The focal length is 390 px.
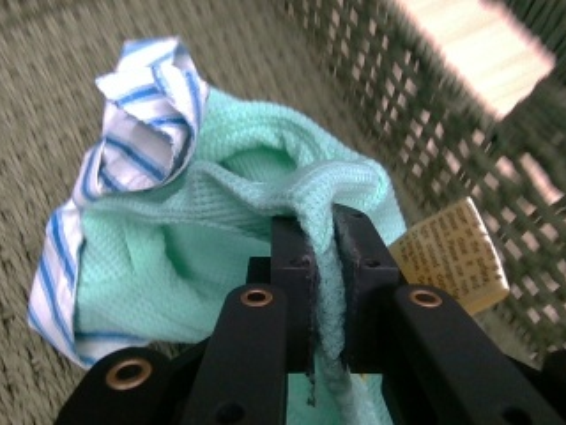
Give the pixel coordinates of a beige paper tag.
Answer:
[450, 257]

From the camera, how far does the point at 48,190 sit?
0.18 meters

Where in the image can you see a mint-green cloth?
(175, 266)

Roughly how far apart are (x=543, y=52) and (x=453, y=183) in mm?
67

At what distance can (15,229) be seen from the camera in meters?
0.18

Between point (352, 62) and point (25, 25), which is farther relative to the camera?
point (25, 25)

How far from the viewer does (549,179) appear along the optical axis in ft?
0.39

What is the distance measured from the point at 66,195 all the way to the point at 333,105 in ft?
0.47

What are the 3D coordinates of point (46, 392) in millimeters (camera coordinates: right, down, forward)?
(-96, 73, 155)

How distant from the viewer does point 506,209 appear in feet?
0.46

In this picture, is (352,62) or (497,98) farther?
(497,98)

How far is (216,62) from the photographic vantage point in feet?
0.70

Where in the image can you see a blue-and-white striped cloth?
[147,107]

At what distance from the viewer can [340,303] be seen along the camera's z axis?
8.6 cm

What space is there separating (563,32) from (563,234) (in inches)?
2.51

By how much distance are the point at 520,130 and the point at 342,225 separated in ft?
0.23

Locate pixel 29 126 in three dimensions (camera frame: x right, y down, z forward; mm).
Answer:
(-131, -44, 196)

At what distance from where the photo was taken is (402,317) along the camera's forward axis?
67mm

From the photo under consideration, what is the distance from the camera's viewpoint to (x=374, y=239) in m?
0.09
